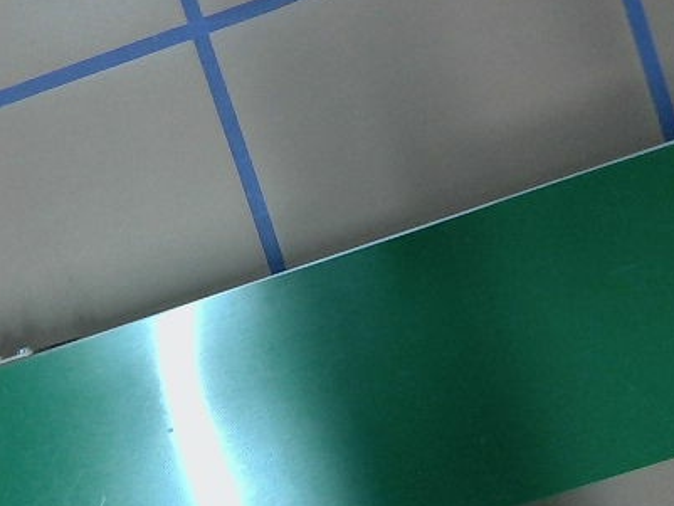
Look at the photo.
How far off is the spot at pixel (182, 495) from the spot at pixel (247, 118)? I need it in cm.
about 22 centimeters
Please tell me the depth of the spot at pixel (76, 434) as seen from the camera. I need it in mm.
about 397 millimeters
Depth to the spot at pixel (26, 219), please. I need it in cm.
about 47 centimeters
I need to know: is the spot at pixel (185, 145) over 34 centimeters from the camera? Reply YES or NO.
YES
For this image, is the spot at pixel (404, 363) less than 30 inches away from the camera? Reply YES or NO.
YES
